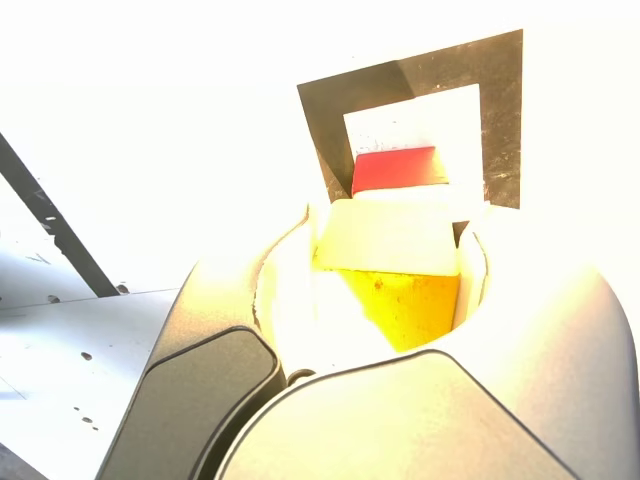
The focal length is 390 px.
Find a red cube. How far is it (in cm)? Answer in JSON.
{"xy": [397, 168], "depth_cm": 17.3}
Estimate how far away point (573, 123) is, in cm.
17.4
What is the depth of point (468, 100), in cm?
17.5
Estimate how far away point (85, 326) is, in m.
0.310
